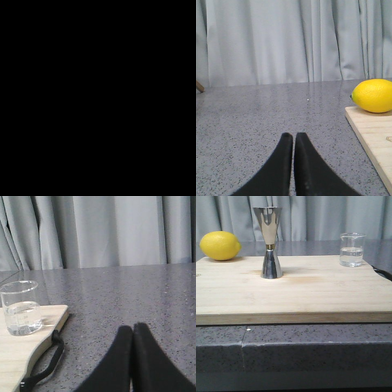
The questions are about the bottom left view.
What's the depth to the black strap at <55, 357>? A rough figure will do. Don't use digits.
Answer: Thirty-one centimetres
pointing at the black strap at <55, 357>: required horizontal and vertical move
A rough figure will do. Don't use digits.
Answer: Nine centimetres left, then thirteen centimetres down
